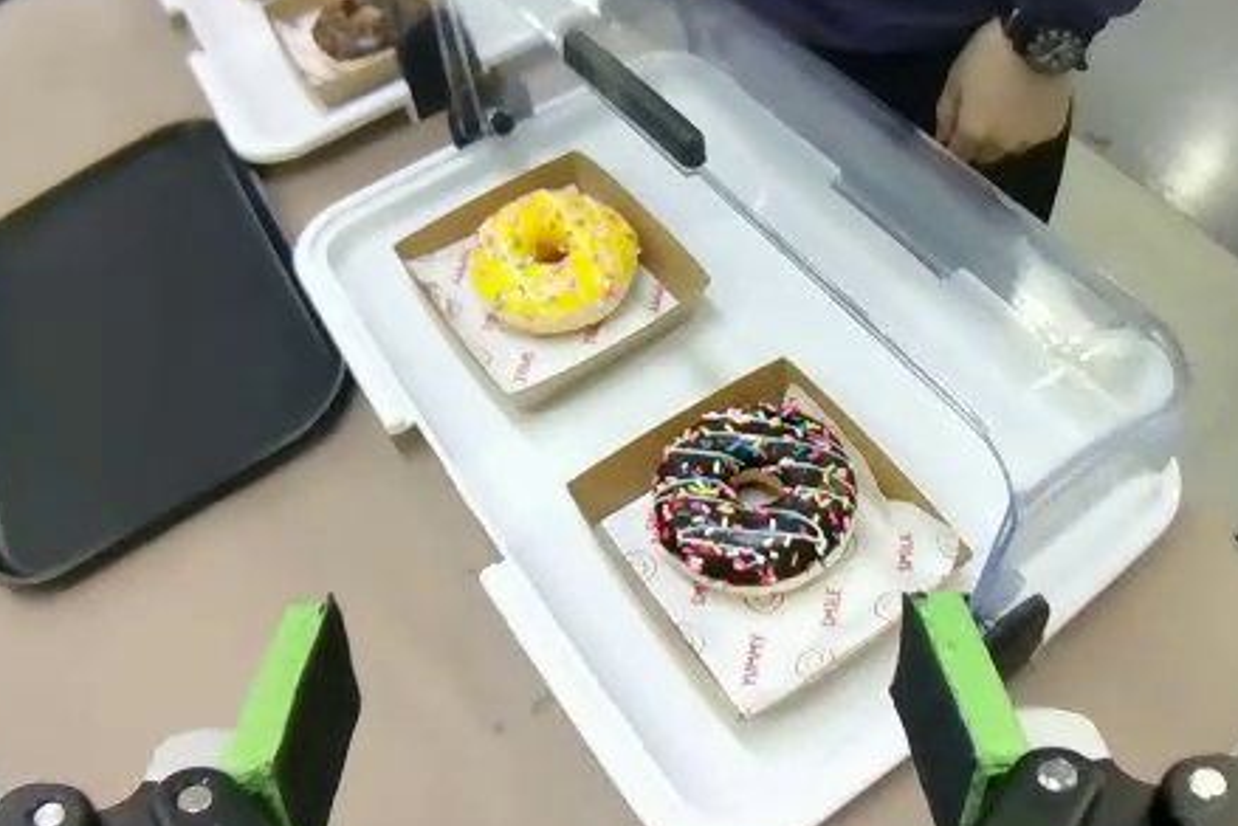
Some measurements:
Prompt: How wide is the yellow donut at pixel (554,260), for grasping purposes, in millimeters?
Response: ~89 mm

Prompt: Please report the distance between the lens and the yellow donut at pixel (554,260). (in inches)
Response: ~23.2 in

